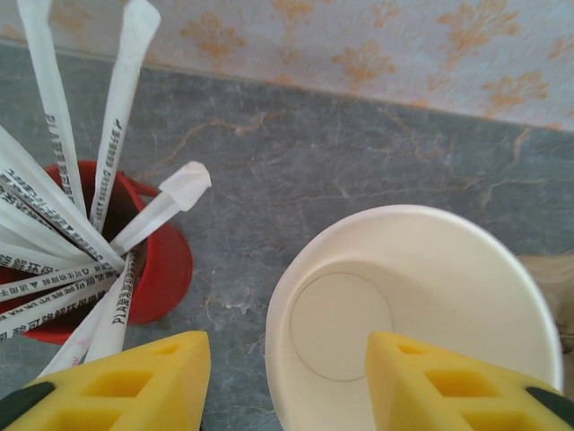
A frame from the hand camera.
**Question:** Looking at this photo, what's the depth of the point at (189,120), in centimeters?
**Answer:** 34.0 centimeters

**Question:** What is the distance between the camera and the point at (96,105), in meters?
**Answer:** 0.342 meters

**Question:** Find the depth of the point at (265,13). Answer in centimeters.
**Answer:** 28.7 centimeters

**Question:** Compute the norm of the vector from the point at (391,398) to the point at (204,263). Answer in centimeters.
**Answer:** 24.9 centimeters

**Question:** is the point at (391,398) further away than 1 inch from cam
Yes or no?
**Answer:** Yes

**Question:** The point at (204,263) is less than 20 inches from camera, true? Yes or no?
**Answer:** Yes

